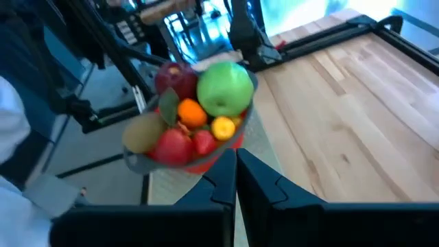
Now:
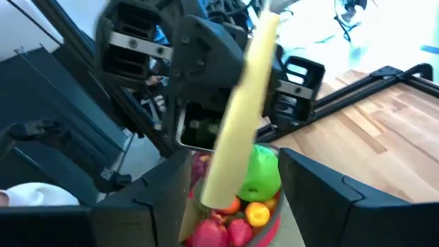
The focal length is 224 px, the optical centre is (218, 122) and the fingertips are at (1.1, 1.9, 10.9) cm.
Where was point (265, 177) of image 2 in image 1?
[235, 90]
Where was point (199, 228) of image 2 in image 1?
[163, 136]
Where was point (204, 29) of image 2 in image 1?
out of view
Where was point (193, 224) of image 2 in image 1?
[157, 136]
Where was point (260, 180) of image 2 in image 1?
[230, 93]
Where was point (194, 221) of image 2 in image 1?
[158, 133]
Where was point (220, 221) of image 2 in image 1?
[186, 131]
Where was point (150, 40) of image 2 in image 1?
out of view
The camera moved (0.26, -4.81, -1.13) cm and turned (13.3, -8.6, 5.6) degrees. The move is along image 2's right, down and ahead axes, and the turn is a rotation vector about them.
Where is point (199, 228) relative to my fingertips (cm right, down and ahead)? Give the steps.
In image 1: (163, 136)
Lens distortion: small
Without the rotation = (163, 136) rotated by (-13.3, 8.6, -5.6) degrees = (200, 193)
Parallax in y = 193 − 228 = -35 px
Pixels from centre = 193 − 122 = 71 px
Depth = (focal length × move down − pixels from centre × move ahead) ÷ parallax = (224 × (-4.81) − 71 × (-1.13)) ÷ (-35) = (-1077.44 − (-80.23)) ÷ (-35) = -997.21 ÷ (-35) = 28.5 cm
Right of the camera = (x − centre x) × depth ÷ focal length = (199 − 218) × 28.5 ÷ 224 = -2.4 cm
Down from the camera = (y − centre y) × depth ÷ focal length = (228 − 122) × 28.5 ÷ 224 = 13.5 cm
Offset = (right, down, depth) − fingertips = (-2.4, 13.5, 28.5) − (1.1, 1.9, 10.9) = (-3.5, 11.6, 17.6) cm
If I closed now, would that point be between the fingertips? no
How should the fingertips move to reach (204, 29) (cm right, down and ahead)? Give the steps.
In image 1: out of view, so can't triangulate
Depth by eye ≈ 14.4 cm
Right of the camera = (x − centre x) × depth ÷ focal length = (204 − 218) × 14.4 ÷ 224 = -0.9 cm
Down from the camera = (y − centre y) × depth ÷ focal length = (29 − 122) × 14.4 ÷ 224 = -6.0 cm
Offset = (right, down, depth) − fingertips = (-0.9, -6.0, 14.4) − (1.1, 1.9, 10.9) = (-2.0, -7.9, 3.5) cm
If I closed now, would that point be between the fingertips? no
